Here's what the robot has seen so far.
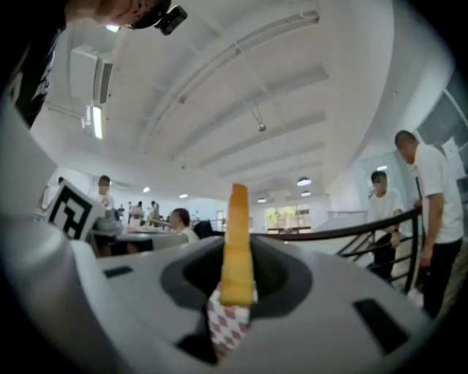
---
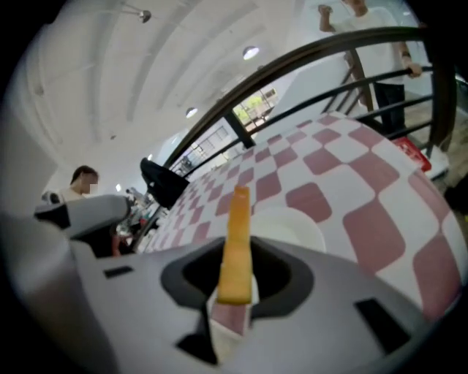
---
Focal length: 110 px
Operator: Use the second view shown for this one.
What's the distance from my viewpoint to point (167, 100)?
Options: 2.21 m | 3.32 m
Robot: 3.32 m
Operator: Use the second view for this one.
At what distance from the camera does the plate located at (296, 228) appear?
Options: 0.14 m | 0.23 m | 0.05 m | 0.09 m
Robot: 0.14 m
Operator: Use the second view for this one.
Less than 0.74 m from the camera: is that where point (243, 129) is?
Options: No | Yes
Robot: Yes
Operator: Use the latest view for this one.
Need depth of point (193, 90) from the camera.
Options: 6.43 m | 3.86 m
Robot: 3.86 m
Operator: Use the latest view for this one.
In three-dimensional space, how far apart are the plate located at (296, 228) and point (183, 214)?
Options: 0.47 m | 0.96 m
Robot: 0.47 m
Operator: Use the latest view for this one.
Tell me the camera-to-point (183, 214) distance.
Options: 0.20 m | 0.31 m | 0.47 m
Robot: 0.47 m
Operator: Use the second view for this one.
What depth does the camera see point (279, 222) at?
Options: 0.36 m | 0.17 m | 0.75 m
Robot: 0.17 m
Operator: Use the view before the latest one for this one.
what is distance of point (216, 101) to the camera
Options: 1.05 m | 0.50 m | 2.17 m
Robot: 2.17 m
